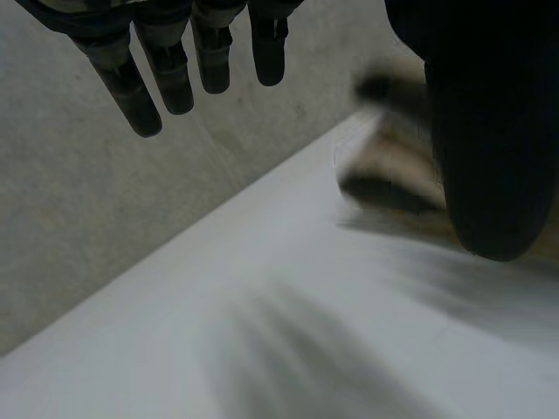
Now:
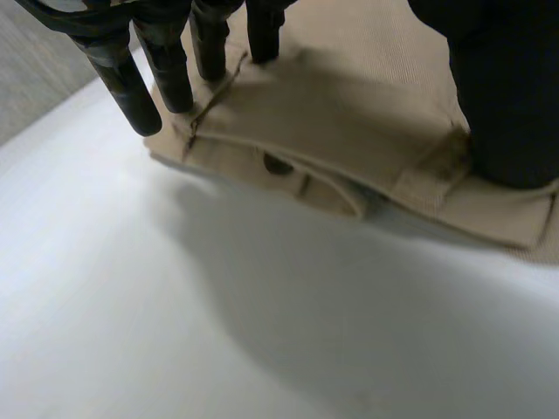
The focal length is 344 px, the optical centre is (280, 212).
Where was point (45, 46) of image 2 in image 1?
[231, 157]
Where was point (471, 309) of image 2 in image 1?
out of view
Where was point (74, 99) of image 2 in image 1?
[246, 193]
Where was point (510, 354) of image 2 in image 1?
out of view
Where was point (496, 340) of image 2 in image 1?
out of view
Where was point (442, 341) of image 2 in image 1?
out of view
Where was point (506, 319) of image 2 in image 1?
out of view
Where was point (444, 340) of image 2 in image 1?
out of view
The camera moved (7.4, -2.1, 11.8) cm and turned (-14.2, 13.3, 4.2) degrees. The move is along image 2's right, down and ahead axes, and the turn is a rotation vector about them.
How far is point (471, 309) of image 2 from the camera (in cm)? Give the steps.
Same point in image 1: out of view, so can't triangulate
Depth by eye ≈ 19.7 cm
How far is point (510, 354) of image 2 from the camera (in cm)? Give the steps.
Same point in image 1: out of view, so can't triangulate
Depth by eye ≈ 17.9 cm
